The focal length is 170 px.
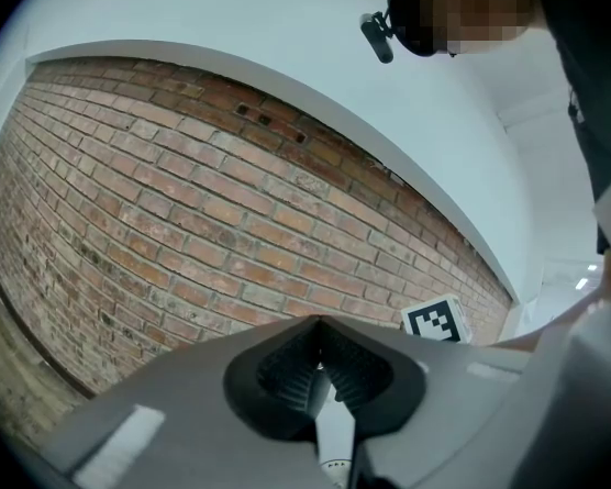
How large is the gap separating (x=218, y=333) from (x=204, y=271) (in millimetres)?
177

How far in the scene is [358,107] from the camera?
318 millimetres

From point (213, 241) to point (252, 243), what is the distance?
9.8cm

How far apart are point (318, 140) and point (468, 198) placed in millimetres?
608

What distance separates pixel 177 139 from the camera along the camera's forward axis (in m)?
0.346

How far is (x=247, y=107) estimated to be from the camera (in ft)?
1.255

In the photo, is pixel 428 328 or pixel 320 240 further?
pixel 320 240

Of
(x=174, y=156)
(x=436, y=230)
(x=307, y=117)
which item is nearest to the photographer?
(x=174, y=156)

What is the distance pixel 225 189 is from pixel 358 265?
43.8 centimetres

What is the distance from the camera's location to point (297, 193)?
44.1 centimetres

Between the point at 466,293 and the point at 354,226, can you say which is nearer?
the point at 354,226

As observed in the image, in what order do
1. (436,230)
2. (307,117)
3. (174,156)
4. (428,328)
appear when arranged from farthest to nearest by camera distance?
1. (436,230)
2. (307,117)
3. (174,156)
4. (428,328)

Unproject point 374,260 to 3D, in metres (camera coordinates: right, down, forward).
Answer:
(0.225, 0.056, 0.516)

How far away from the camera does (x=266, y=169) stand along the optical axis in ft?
1.364

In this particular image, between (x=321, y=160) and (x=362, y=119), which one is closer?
(x=362, y=119)

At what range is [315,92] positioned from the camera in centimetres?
30.1

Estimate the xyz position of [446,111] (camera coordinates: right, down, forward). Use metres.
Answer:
(0.551, -0.529, 0.407)

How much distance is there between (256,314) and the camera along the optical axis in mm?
433

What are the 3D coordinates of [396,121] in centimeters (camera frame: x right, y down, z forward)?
(24.2, -33.7, 34.7)

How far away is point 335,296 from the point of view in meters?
0.489

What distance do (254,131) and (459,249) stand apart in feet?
3.376

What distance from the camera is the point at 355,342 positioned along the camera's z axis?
72 mm

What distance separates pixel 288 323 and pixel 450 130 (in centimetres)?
79.8
